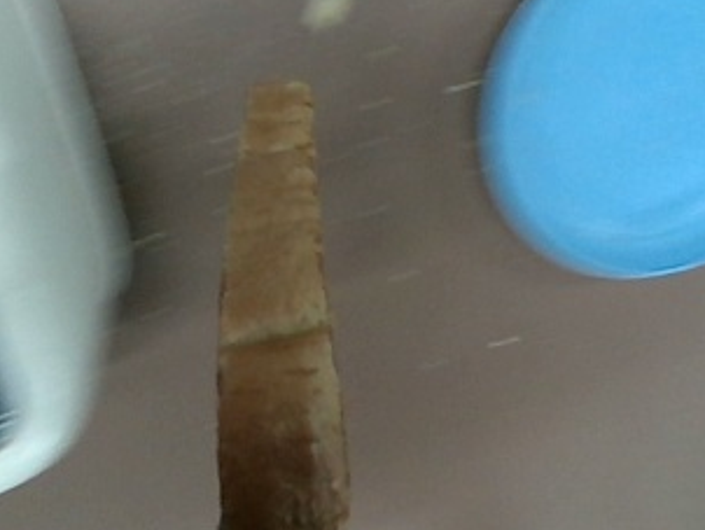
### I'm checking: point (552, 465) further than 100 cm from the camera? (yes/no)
no

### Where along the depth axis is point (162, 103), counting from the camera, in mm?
Maybe 454 mm.

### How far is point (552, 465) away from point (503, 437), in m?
roughly 0.043 m

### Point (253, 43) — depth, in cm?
Maybe 45.0 cm.

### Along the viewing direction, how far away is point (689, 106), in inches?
That's 19.7 in.

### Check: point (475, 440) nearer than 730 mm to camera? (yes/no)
yes

